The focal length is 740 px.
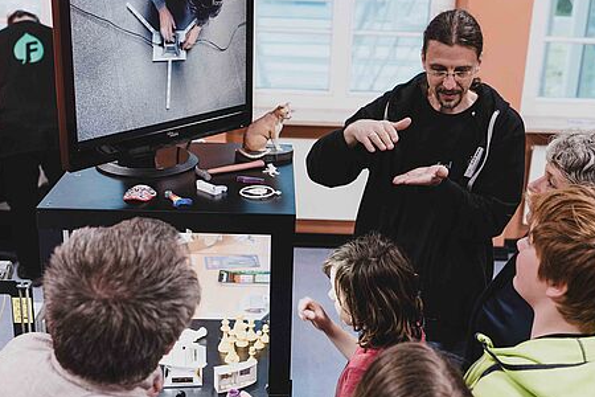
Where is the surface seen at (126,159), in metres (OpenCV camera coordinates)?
(-0.48, -0.11, 2.09)

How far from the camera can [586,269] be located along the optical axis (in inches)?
46.4

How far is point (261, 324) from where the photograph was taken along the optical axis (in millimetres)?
2423

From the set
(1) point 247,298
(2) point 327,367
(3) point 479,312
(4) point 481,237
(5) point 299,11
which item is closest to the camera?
(3) point 479,312

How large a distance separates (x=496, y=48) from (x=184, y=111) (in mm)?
2417

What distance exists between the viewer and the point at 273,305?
2010 mm

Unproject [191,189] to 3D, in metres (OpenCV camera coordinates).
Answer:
(-0.29, -0.02, 2.00)

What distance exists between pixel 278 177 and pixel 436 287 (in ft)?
1.78

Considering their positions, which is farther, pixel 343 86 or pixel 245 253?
pixel 343 86

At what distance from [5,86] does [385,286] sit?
8.54 feet

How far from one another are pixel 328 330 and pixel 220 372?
387 millimetres

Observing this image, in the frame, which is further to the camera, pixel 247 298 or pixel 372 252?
pixel 247 298

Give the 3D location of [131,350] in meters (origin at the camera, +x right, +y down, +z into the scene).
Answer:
(-0.25, 0.22, 1.11)

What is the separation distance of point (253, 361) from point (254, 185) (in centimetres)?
53

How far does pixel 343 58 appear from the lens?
4.29 m

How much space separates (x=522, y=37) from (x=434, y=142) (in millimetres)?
2249

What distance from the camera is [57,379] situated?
1.13 metres

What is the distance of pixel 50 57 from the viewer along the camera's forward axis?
3658 millimetres

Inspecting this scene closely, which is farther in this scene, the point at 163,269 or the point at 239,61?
the point at 239,61

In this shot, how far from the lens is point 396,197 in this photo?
206 cm

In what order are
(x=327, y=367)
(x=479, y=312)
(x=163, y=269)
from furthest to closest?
(x=327, y=367)
(x=479, y=312)
(x=163, y=269)

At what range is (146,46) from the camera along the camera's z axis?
1.95 meters

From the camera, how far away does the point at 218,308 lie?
2446 millimetres
